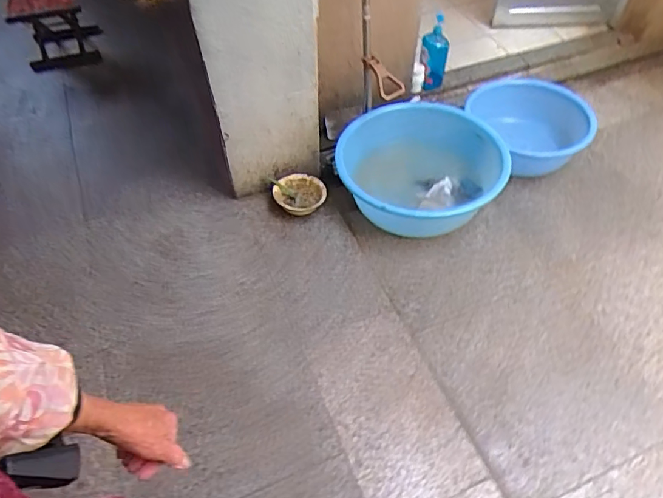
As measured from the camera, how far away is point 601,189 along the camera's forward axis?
1691mm

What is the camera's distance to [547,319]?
1.392m

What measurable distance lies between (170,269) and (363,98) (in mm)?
920

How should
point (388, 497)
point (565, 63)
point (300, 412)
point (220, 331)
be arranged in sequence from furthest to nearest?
point (565, 63), point (220, 331), point (300, 412), point (388, 497)

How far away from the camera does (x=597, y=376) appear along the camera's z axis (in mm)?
1295

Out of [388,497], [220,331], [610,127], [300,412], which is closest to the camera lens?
[388,497]

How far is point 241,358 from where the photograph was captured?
1.318m

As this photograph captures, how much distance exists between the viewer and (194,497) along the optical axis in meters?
1.107

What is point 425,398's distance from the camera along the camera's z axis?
1.260 m

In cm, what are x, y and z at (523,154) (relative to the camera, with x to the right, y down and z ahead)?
(66.2, -32.6, 168.9)

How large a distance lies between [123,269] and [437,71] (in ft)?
4.759

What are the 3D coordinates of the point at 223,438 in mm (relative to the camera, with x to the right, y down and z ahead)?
(-262, 460, 1188)

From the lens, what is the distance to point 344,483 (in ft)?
3.661

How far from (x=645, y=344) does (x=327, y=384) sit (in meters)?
0.887

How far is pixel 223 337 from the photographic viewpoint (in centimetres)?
135.3

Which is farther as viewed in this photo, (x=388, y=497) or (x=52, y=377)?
(x=388, y=497)

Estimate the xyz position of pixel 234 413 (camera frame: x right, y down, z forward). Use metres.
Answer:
(-0.244, 0.414, 1.231)

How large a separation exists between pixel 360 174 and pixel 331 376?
30.31 inches

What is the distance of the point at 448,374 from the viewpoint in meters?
1.299

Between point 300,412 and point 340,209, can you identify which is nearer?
point 300,412

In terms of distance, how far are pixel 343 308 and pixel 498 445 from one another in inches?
21.04

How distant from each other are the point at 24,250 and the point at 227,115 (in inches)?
31.13

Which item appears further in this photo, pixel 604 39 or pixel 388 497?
pixel 604 39
